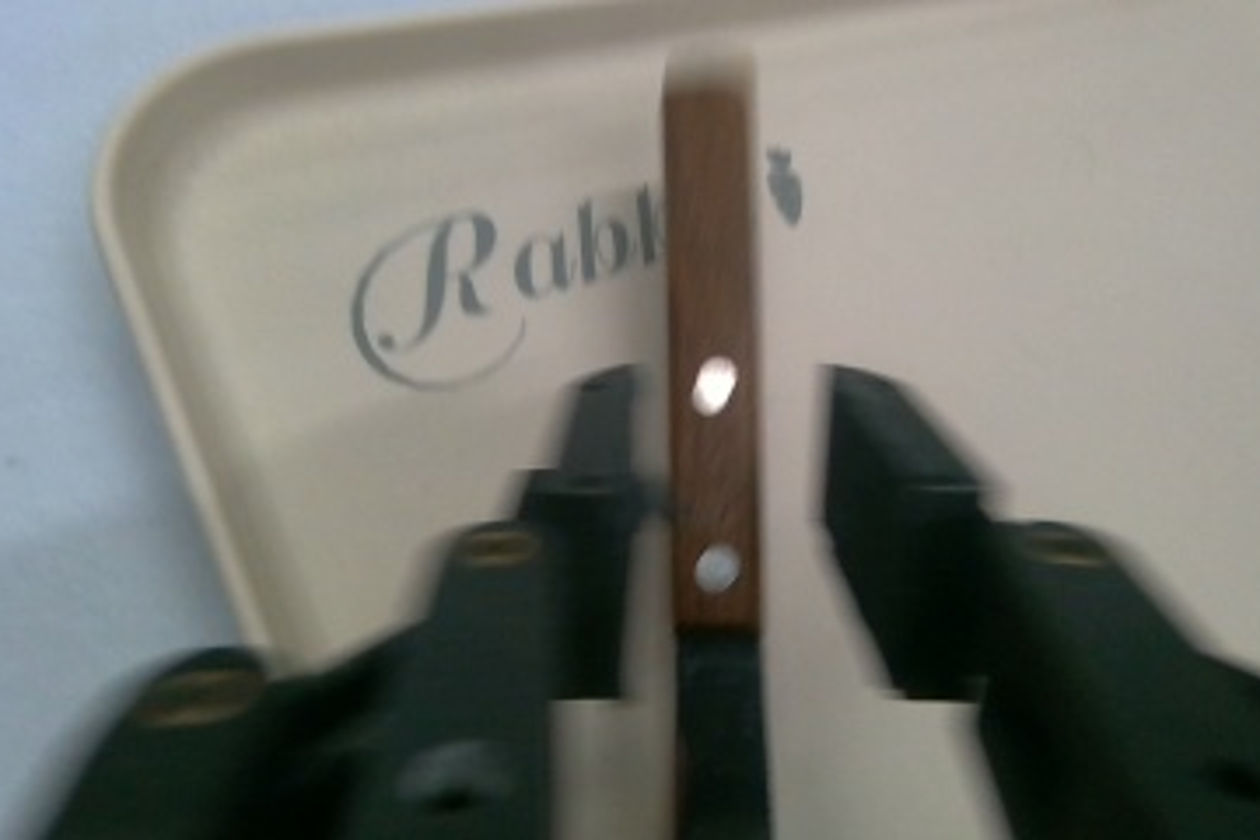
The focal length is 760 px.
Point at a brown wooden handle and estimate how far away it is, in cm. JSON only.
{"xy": [712, 544], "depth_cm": 9.5}
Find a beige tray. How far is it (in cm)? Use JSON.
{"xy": [1090, 236], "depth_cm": 19.0}
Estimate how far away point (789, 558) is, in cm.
13.4
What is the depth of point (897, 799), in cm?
12.5
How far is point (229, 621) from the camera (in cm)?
10.7
